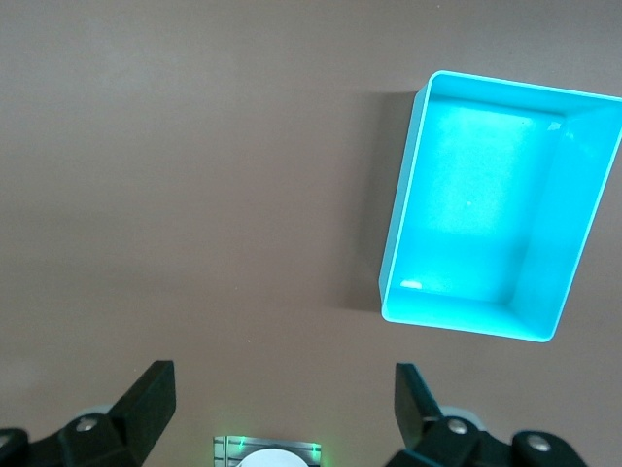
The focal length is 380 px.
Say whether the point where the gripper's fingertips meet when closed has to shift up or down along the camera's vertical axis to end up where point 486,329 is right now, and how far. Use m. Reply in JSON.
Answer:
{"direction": "down", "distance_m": 0.067}

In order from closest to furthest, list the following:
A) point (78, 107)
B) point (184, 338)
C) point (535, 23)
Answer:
1. point (535, 23)
2. point (78, 107)
3. point (184, 338)

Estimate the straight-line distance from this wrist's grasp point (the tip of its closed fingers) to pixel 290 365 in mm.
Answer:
510

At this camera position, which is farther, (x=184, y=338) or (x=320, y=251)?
(x=184, y=338)

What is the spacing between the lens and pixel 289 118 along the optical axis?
54.6cm

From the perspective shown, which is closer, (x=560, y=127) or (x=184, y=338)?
(x=560, y=127)

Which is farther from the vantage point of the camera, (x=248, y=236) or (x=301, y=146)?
(x=248, y=236)

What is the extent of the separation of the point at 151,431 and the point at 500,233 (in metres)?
0.57

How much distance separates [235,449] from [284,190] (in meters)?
0.49

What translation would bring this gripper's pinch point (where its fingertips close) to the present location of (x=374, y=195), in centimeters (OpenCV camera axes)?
(10.4, -12.0, 40.7)

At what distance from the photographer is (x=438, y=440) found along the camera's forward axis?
0.324 feet

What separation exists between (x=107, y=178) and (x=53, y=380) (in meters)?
0.39

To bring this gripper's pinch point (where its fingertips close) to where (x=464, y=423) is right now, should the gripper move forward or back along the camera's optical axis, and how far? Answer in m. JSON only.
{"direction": "back", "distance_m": 0.060}

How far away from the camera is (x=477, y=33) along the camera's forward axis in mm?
514

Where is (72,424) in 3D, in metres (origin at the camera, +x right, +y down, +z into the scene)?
(-0.067, 0.053, 0.104)

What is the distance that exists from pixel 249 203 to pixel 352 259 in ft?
0.60

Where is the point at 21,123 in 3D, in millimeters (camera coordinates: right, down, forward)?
(-434, -167, 554)

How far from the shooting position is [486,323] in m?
0.52

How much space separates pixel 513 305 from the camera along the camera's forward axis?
1.929ft

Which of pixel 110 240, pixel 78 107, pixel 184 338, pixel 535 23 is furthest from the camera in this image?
pixel 184 338

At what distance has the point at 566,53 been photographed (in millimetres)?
518

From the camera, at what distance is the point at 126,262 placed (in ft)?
1.99

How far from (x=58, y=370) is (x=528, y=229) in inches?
32.34

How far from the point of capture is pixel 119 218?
0.59m

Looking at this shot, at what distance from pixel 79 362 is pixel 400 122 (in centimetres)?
67.1

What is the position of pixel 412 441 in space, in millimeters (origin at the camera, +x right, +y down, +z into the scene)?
(32, 66, 120)

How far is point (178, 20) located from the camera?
517 millimetres
